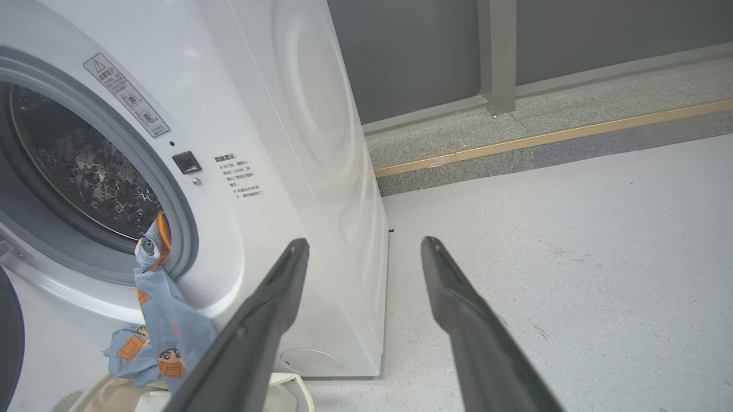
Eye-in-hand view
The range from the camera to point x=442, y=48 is 97.9 cm.
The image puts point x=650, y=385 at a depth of 38.9 cm.
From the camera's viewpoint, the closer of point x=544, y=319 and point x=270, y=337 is point x=270, y=337.
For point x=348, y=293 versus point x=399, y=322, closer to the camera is point x=348, y=293.
